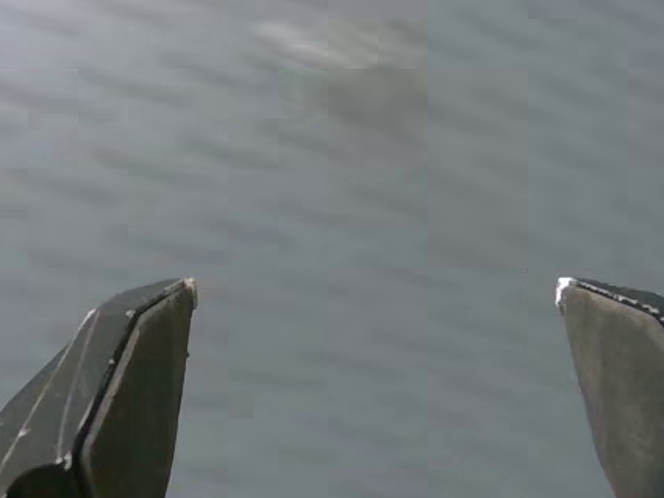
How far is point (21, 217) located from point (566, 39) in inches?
7.60

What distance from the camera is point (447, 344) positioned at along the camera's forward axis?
0.702 ft

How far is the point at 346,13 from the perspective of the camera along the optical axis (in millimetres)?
201

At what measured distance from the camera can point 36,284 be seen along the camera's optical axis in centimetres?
17.9

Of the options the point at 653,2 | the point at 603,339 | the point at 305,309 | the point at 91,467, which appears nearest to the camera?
the point at 91,467

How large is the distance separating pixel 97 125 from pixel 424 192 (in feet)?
0.35

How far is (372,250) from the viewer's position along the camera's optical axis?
0.675 feet

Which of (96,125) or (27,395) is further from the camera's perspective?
(96,125)

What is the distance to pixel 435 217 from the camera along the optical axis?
21.0 cm

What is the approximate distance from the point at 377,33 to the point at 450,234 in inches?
2.84

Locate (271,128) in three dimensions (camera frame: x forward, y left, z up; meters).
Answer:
(0.196, 0.020, 0.038)

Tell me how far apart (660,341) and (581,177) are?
6.37 inches

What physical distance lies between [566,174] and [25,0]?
188 mm

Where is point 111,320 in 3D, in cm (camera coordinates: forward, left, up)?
(8.0, 2.9, -0.9)

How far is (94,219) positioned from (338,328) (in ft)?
0.28

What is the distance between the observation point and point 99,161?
0.608 ft

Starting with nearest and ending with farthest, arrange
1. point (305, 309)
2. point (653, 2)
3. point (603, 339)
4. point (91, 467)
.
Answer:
point (91, 467) → point (603, 339) → point (305, 309) → point (653, 2)

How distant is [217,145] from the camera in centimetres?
19.3

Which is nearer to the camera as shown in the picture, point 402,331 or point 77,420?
point 77,420

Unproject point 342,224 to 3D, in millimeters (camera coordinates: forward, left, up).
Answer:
(202, -3, 8)

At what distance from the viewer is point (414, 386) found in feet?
0.69

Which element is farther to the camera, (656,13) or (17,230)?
(656,13)

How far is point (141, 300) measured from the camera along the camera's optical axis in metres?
0.09
